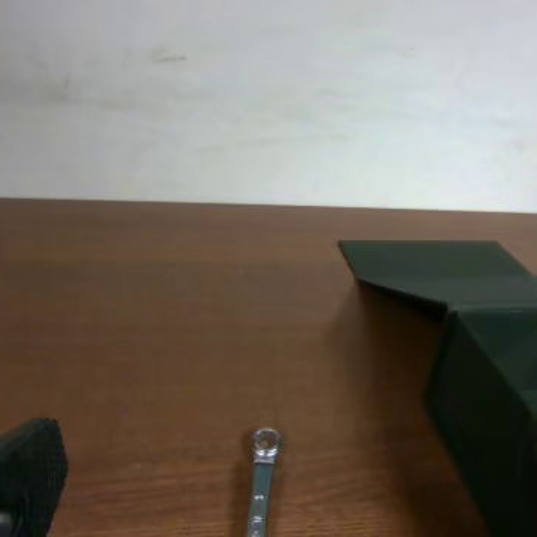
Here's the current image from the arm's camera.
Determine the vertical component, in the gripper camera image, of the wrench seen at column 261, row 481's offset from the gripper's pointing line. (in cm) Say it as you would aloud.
Down: fifteen centimetres
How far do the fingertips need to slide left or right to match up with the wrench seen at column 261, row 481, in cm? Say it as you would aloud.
Left: two centimetres
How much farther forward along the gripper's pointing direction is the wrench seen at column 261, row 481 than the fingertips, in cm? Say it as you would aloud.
Twelve centimetres
